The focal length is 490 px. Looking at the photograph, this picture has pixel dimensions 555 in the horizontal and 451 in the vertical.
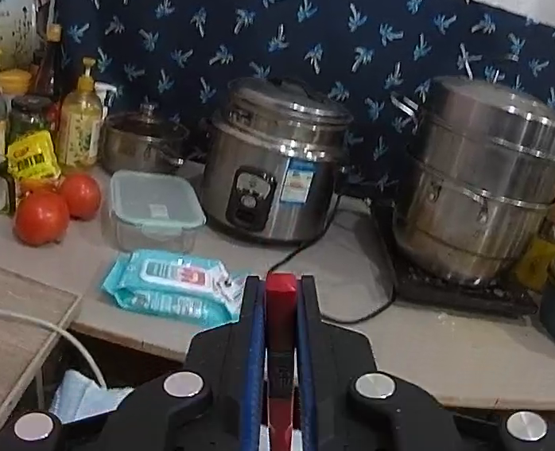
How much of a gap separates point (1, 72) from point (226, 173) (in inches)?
20.74

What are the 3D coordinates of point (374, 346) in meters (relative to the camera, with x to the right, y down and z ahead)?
(0.135, 0.171, 0.662)

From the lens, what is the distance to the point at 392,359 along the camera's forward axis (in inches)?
25.29

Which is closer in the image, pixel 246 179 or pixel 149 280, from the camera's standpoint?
pixel 149 280

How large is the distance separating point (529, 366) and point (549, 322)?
0.142m

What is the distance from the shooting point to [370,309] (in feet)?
2.463

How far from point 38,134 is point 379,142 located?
727 mm

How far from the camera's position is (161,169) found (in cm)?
96.2

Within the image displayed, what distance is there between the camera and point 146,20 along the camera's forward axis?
0.980m

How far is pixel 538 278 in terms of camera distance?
0.891m

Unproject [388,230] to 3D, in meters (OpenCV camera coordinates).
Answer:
(0.213, 0.011, 0.926)

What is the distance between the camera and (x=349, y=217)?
107.9cm

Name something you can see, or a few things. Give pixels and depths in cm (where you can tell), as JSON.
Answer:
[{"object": "red chopstick", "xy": [279, 441]}, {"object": "rice cooker", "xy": [279, 163], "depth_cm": 78.3}]

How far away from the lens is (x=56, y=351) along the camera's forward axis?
520 millimetres

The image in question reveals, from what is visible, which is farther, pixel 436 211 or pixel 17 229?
pixel 436 211

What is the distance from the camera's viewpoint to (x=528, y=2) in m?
1.012

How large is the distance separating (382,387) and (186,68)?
3.438 feet
